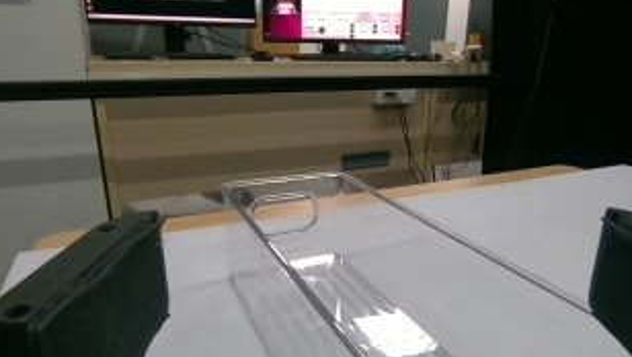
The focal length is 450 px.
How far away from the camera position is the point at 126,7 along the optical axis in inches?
64.79

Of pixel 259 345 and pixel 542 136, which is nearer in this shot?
pixel 259 345

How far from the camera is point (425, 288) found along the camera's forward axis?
10.31 inches

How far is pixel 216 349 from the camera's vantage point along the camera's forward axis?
25.6cm

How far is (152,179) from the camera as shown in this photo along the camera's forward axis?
145.8 cm

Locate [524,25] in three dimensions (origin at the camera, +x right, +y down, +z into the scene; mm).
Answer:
(697, -510, 1483)

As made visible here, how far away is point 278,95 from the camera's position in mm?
1534

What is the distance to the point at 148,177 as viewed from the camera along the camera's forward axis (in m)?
1.450

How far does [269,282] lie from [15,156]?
128.8 centimetres

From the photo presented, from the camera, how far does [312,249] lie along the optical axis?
357 millimetres

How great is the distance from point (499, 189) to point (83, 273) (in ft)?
1.828

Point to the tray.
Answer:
(304, 261)

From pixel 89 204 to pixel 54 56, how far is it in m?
0.426

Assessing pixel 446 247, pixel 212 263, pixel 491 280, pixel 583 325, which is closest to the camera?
pixel 583 325

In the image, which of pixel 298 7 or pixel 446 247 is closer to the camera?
pixel 446 247

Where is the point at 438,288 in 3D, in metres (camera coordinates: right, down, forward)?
(0.070, 0.063, 0.251)

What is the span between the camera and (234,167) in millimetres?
1559

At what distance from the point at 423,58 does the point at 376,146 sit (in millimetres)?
478
